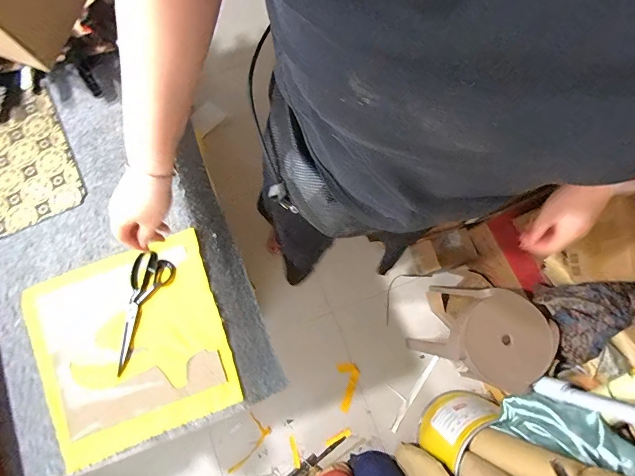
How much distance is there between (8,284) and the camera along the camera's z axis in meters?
0.73

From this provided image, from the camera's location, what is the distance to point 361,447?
1.37 m

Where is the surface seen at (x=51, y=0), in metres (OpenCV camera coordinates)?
(-0.542, -0.484, 0.722)

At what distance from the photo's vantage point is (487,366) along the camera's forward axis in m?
1.01

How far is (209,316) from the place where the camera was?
72.7cm

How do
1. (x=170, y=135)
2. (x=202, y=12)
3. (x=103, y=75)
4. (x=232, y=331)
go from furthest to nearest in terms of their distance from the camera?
(x=103, y=75), (x=232, y=331), (x=170, y=135), (x=202, y=12)

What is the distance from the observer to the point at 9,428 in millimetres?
689

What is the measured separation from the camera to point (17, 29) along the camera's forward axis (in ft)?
2.22

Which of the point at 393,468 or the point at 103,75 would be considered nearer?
the point at 103,75

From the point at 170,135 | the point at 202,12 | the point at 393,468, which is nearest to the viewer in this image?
the point at 202,12

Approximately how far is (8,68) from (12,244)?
0.40 m

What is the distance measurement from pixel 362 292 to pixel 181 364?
2.902 ft

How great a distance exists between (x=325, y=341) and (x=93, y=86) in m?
1.11

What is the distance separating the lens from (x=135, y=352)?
71.0 cm

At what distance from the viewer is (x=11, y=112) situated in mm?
798

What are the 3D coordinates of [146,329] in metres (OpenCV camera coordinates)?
(-0.345, 0.185, 0.718)

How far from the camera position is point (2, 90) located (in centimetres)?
79.5

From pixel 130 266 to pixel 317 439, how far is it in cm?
103.1

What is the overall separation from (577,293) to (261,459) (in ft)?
3.98

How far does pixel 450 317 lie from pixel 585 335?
0.43m

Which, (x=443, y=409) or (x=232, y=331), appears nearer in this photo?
(x=232, y=331)

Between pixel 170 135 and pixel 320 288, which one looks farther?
pixel 320 288

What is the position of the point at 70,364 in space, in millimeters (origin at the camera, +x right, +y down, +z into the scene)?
(-483, 248, 696)
